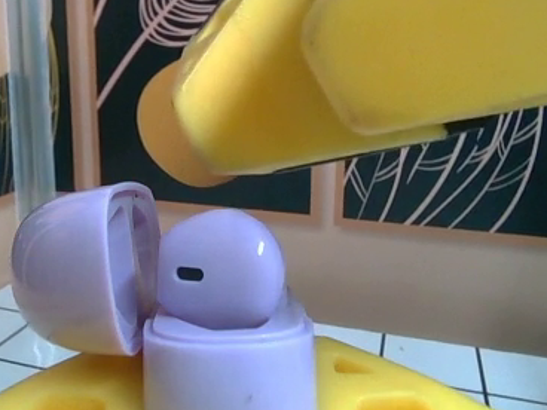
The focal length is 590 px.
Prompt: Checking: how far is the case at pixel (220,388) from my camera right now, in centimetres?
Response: 6.2

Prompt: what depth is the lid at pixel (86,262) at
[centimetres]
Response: 6.9

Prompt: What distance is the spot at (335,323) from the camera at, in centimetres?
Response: 79.1

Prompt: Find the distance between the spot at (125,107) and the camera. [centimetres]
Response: 80.0

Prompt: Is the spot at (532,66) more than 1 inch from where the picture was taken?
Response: yes

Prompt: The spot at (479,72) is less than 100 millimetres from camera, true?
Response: yes

